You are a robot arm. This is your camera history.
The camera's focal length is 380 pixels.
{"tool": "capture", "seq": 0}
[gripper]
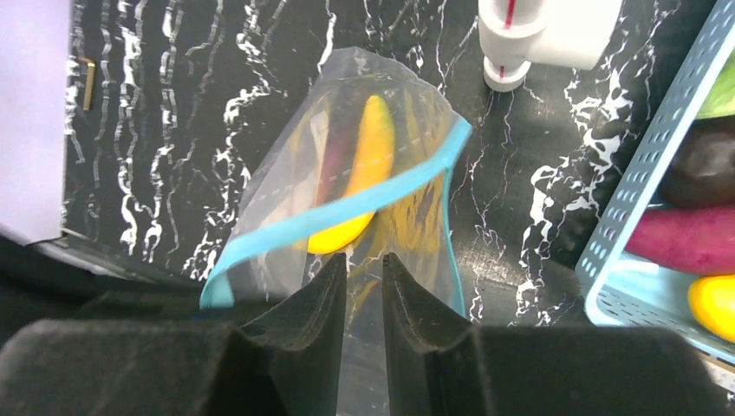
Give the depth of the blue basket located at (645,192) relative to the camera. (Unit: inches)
9 in
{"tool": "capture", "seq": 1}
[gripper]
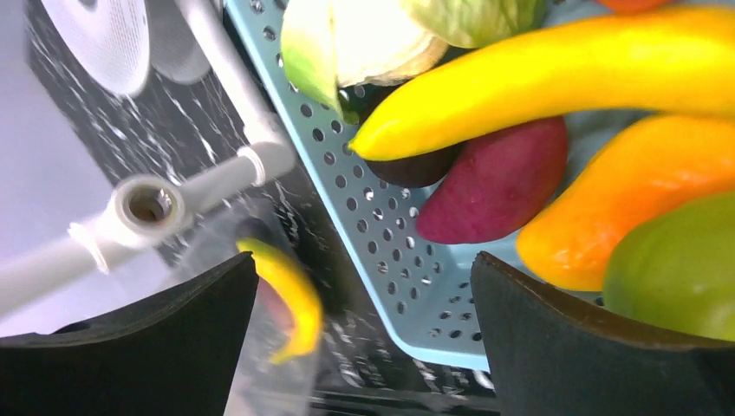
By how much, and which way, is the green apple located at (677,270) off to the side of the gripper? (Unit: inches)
4 in right
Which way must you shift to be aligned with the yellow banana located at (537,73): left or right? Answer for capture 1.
Right
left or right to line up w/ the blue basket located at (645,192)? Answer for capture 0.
Right
